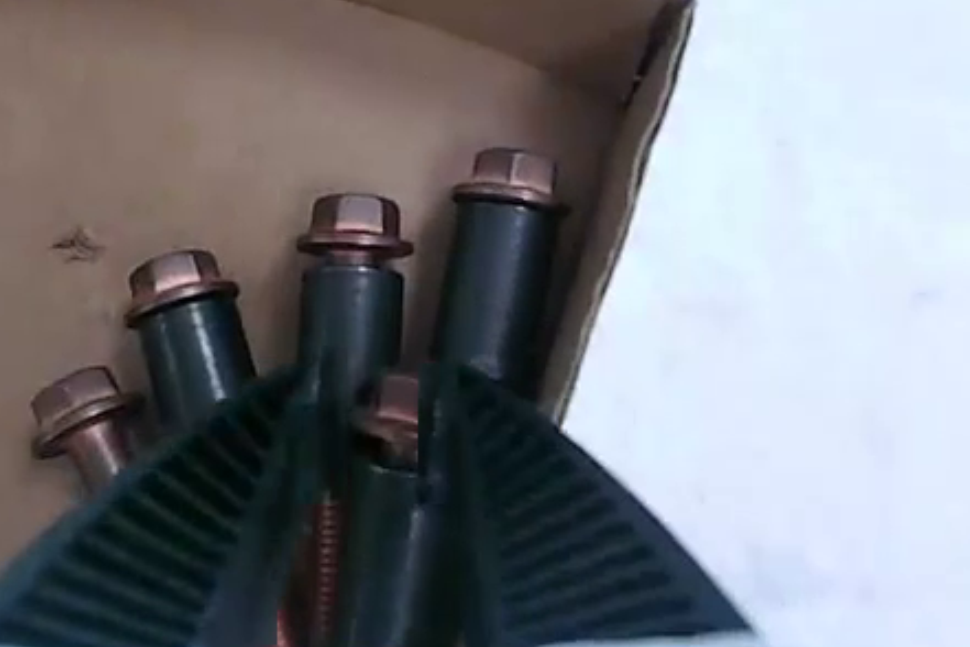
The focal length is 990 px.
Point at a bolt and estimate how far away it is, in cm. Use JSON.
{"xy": [82, 410], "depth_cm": 16.5}
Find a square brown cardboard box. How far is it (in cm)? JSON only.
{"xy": [9, 14], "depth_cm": 20.0}
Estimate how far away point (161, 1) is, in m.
0.196
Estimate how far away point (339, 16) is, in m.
0.191
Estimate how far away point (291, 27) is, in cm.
19.2
